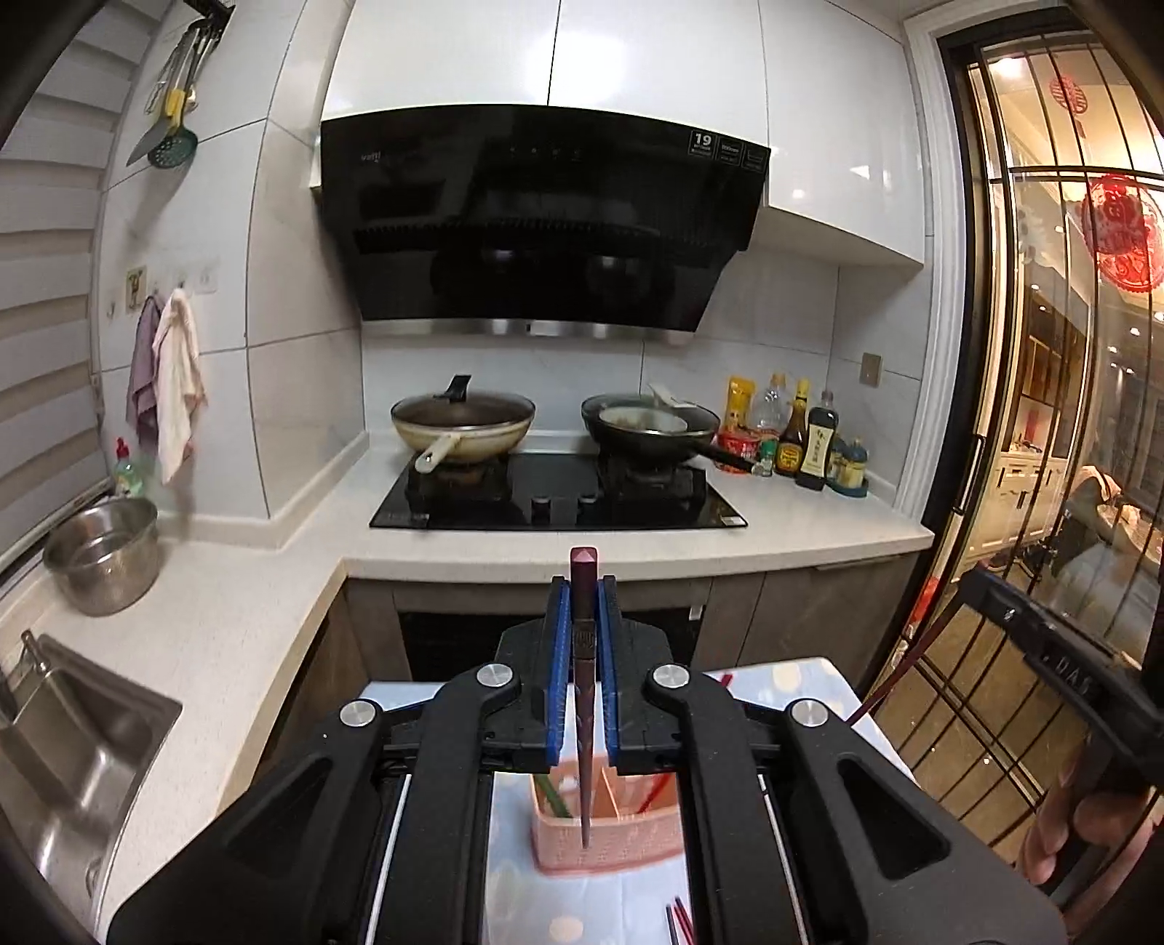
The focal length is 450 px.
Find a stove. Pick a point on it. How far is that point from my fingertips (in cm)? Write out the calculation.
Where the fingertips would meet: pixel (582, 588), depth ≈ 13.1 cm
Stove: pixel (519, 490), depth ≈ 98.8 cm
Forward = object depth - fingertip depth = 98.8 - 13.1 = 85.7 cm
Right of the fingertips ≈ -14.1 cm
Down from the fingertips ≈ 0.6 cm
Straight-line distance = √(forward² + right² + down²) = √(85.7² + (-14.1)² + 0.6²) = 86.9 cm
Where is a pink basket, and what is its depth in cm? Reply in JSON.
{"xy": [624, 838], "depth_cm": 26.7}
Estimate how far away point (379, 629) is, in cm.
75.4
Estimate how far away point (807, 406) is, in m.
1.132
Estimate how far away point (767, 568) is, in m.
0.805
